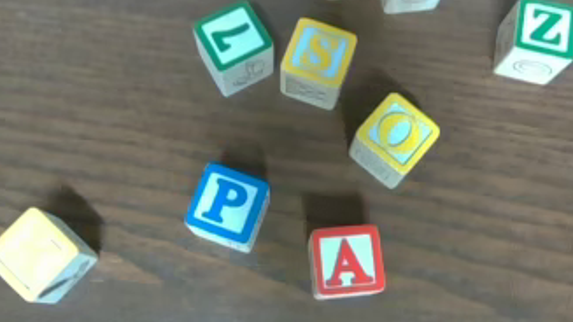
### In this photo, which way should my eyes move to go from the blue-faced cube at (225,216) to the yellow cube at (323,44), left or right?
right

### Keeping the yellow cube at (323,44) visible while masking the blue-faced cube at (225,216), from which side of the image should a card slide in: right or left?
left

